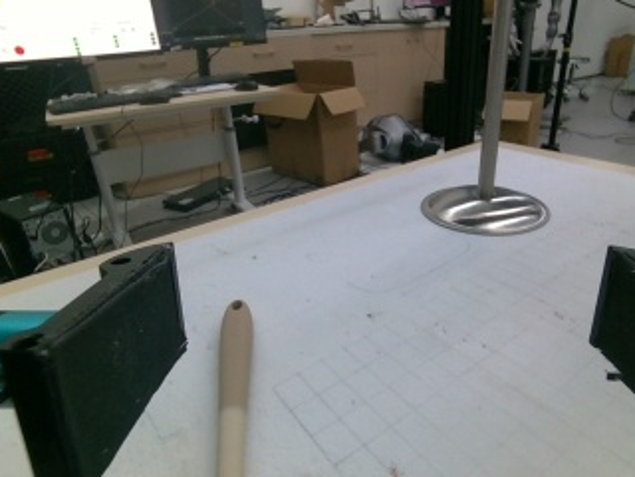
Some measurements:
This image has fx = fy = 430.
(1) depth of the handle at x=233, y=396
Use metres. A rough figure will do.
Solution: roughly 0.27 m
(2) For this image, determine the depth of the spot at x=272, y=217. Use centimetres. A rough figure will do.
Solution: roughly 54 cm
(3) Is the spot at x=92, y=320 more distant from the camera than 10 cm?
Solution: no
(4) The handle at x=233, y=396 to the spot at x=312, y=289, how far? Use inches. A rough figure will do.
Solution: roughly 5 in
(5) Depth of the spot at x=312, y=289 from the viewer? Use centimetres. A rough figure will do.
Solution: roughly 39 cm
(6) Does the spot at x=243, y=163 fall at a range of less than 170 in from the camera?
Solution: yes
